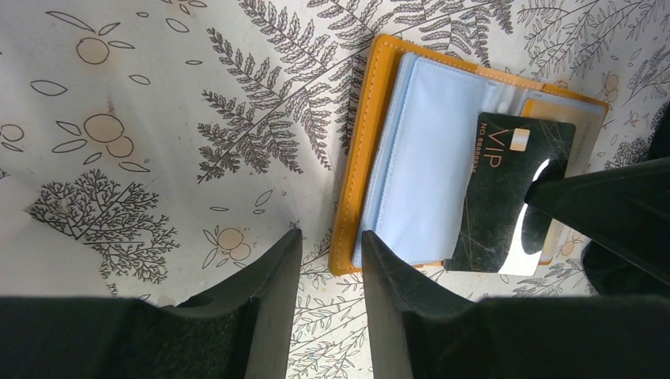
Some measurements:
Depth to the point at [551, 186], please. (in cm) Roughly 17.0 centimetres
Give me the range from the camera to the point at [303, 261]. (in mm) Roughly 157 millimetres
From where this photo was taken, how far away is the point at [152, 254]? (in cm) Roughly 13.1 centimetres
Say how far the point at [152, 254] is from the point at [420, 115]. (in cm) Roughly 12.3 centimetres
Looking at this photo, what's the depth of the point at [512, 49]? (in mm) Roughly 164 millimetres
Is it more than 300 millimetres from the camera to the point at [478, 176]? No
